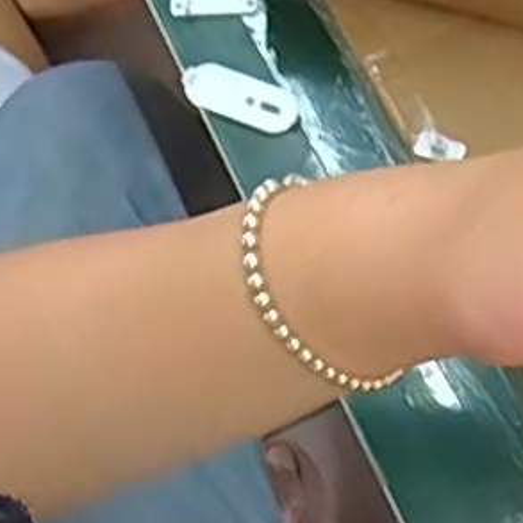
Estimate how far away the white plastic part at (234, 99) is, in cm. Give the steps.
Opposite edges: (182, 77), (299, 120)
Physical size ~ 5.3 cm
Size in the image = sqrt((299 - 182)**2 + (120 - 77)**2) = 125 px
Focal length ~ 1040 px
Distance = focal length * physical size / size in the image = 1040 * 5.3 / 125 = 44.1 cm
